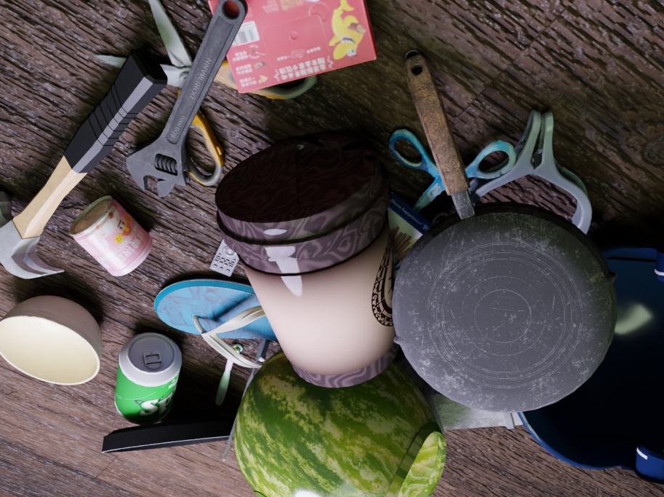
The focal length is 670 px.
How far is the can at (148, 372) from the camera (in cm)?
98.6
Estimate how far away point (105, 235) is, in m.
0.767
